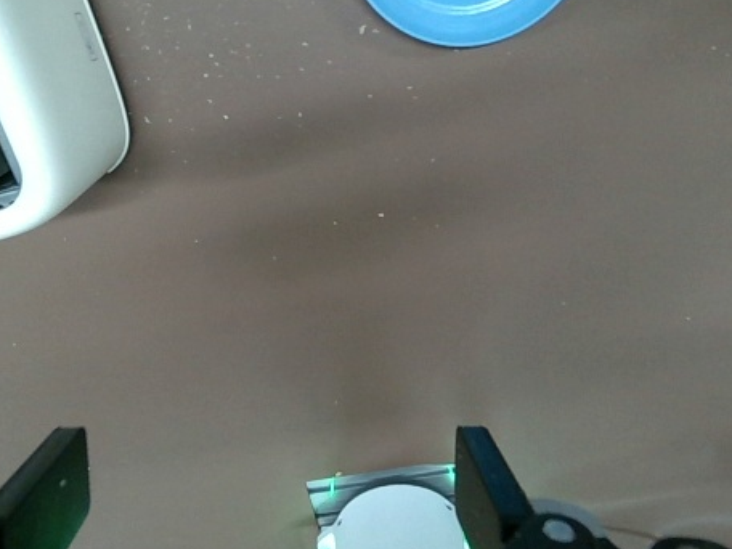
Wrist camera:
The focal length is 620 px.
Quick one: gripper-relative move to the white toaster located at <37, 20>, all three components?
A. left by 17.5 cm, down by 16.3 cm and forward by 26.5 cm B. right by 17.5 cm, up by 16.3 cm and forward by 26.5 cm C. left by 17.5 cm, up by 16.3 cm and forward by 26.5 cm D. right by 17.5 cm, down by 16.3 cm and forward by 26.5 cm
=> C. left by 17.5 cm, up by 16.3 cm and forward by 26.5 cm
